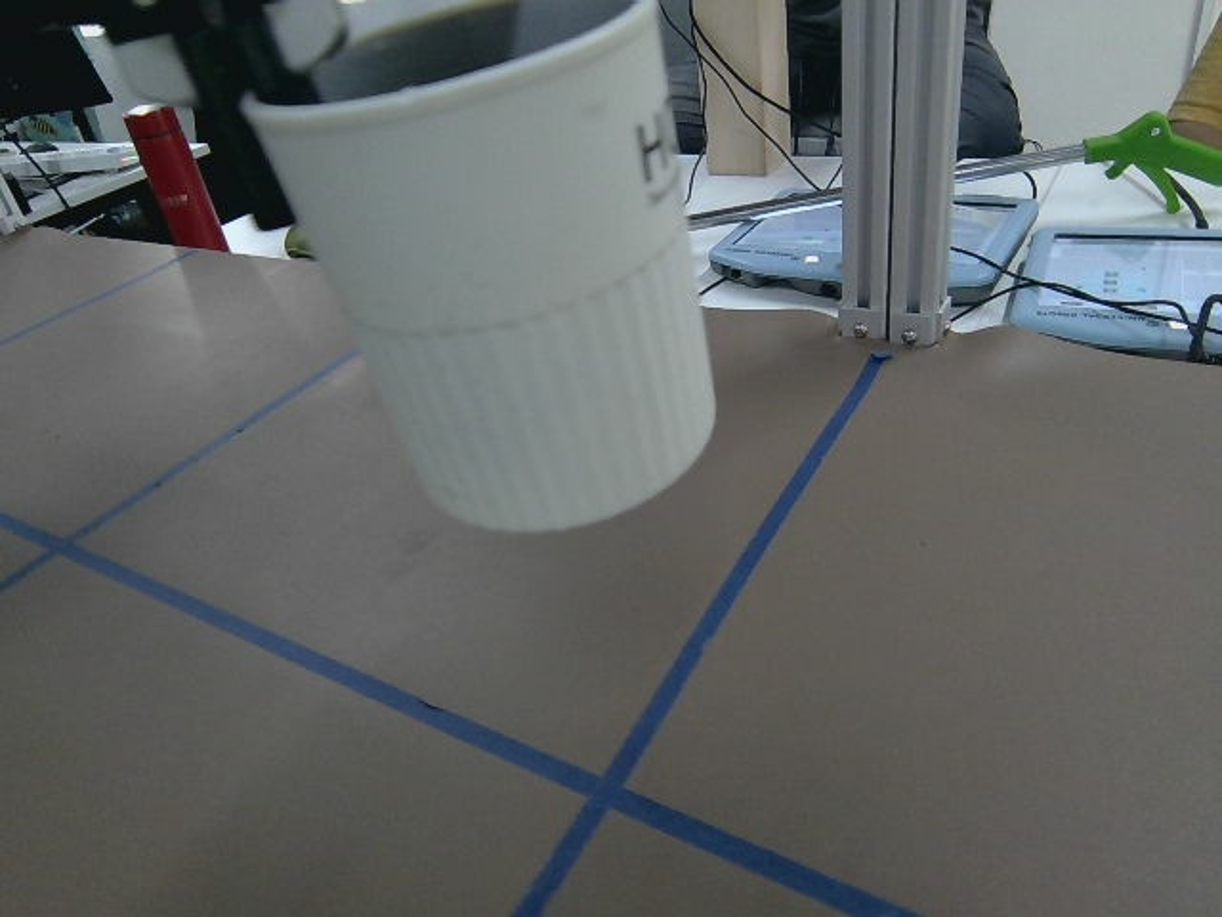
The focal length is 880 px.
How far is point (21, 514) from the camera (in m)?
0.583
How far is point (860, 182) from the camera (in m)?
0.542
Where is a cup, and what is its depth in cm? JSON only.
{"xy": [482, 182], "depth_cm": 16.2}
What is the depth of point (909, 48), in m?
0.488
